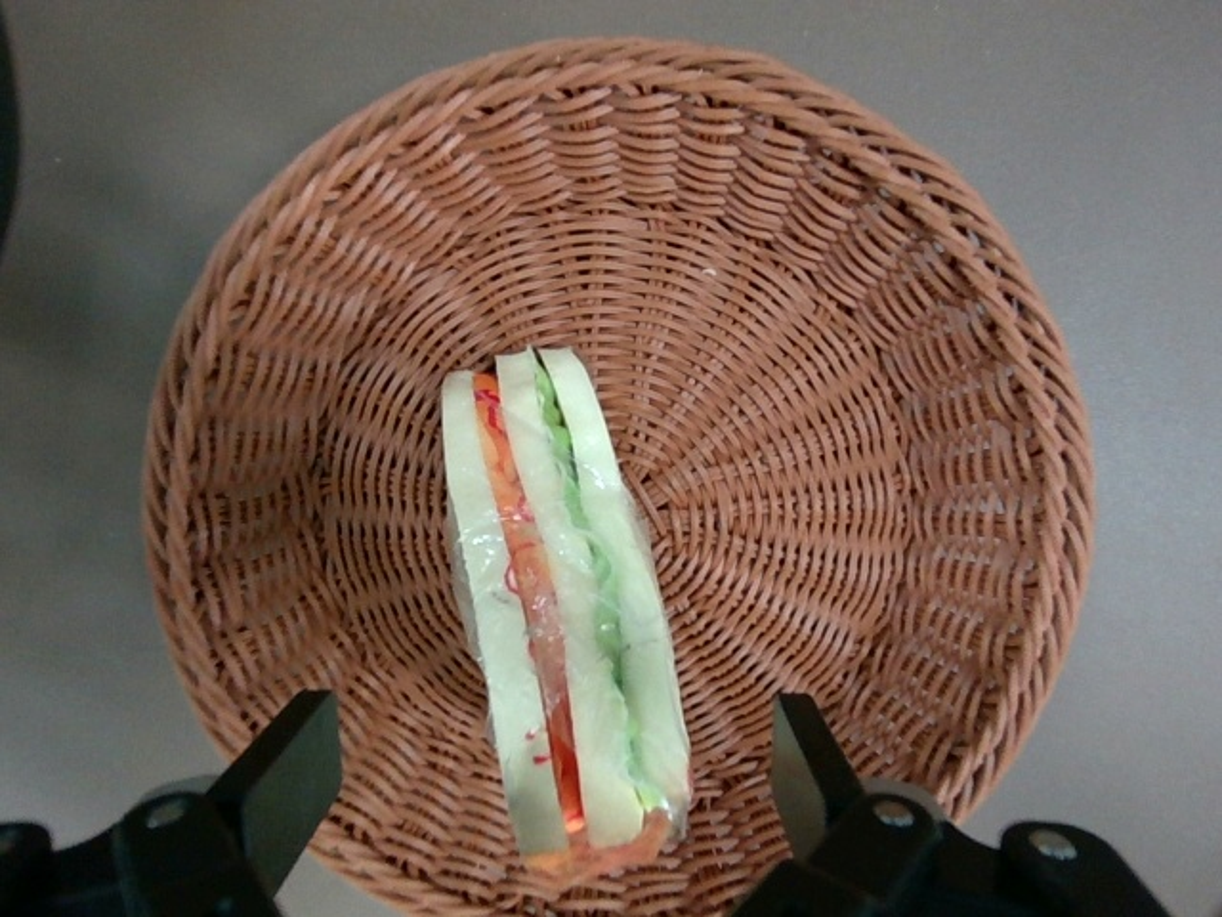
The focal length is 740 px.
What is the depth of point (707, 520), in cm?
26.4
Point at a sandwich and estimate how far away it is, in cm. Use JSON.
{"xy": [554, 574], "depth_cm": 19.8}
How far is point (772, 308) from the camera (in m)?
0.255
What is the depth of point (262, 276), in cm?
22.3
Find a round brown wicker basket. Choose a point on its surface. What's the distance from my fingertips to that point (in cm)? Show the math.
Where the fingertips would meet: pixel (561, 705), depth ≈ 16.3 cm
Round brown wicker basket: pixel (821, 383), depth ≈ 25.8 cm
Forward = object depth − fingertip depth = 25.8 − 16.3 = 9.5 cm
Right of the fingertips ≈ 8.4 cm
Down from the fingertips ≈ -8.2 cm
Total distance = √(forward² + right² + down²) = √(9.5² + 8.4² + (-8.2)²) = 15.1 cm
